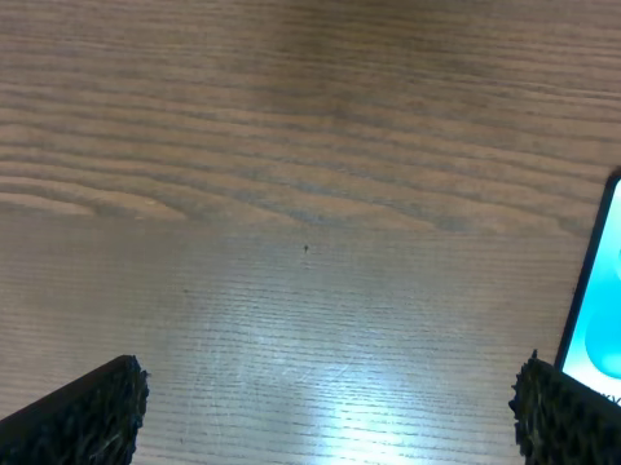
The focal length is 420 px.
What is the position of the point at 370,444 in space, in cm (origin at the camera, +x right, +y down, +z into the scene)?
(4.1, 14.6, 28.4)

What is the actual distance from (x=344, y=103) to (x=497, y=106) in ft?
0.317

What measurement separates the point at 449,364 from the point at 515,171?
0.135 metres

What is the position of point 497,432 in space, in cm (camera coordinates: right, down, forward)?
(12.8, 13.7, 27.9)

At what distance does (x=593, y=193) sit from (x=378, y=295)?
15.4 cm

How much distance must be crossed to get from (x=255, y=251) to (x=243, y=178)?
0.047 meters

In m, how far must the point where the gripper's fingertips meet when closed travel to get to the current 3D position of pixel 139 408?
0.043

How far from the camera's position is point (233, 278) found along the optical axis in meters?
0.278

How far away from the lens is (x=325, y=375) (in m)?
0.281

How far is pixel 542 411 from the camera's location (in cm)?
8.1

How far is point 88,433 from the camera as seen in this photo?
77 millimetres

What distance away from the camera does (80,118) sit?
0.896ft

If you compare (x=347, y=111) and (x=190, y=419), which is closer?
(x=347, y=111)

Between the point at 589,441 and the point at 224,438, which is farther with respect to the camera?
the point at 224,438

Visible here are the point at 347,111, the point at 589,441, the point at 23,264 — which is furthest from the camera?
the point at 23,264

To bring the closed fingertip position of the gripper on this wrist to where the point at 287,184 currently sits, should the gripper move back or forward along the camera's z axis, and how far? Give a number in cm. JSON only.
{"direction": "forward", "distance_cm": 17.5}

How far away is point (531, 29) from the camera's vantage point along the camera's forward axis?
25.3 centimetres

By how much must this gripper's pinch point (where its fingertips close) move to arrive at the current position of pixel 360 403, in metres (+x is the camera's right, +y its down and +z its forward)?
(0.029, 0.082, 0.187)

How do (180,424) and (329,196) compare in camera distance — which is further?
(180,424)

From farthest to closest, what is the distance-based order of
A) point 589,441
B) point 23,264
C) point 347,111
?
point 23,264, point 347,111, point 589,441

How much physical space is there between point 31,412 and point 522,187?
0.889 ft

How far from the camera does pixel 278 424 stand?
0.939ft

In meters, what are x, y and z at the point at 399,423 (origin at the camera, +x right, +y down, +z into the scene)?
(0.060, 0.130, 0.282)

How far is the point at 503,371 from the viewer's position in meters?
0.274

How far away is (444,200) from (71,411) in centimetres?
23.7

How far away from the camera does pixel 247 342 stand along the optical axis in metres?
0.282

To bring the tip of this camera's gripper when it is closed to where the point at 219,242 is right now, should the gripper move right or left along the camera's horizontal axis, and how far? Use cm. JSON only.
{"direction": "left", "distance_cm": 6.3}
